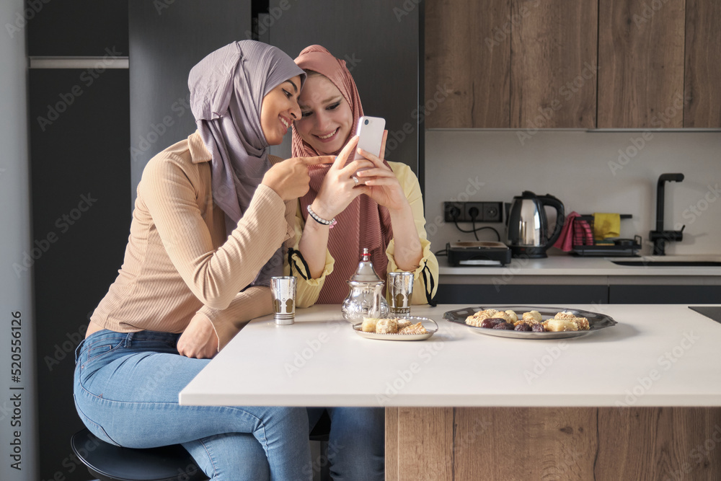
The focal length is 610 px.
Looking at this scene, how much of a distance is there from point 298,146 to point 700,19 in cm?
189

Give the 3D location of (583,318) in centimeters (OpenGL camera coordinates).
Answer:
(42, -15, -115)

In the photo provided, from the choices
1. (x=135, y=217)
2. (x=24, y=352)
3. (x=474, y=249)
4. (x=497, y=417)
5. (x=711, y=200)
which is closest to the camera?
(x=497, y=417)

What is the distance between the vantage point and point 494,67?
2541 millimetres

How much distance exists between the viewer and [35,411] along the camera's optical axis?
6.98ft

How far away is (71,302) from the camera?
2217 millimetres

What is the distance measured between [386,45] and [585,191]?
4.39 ft

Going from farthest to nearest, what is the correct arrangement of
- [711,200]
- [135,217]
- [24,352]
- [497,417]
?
[711,200] → [24,352] → [135,217] → [497,417]

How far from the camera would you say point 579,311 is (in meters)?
1.29

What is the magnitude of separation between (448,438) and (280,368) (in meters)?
0.31

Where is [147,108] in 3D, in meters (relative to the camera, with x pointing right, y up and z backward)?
(-0.73, 0.45, -2.08)

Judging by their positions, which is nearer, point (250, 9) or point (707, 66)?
point (250, 9)

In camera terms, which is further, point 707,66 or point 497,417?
point 707,66

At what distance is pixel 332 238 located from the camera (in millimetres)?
1691

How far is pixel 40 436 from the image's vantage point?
7.20 ft

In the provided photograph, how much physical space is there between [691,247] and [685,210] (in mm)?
178

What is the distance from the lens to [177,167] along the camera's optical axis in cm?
129

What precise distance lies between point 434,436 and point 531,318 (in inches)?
12.7

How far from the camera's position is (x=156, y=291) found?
1309 millimetres

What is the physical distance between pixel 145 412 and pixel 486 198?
2.12 meters

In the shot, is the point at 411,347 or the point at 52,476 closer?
the point at 411,347

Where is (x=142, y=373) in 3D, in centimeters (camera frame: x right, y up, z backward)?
(-42, -25, -117)

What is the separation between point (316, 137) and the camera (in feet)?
5.58
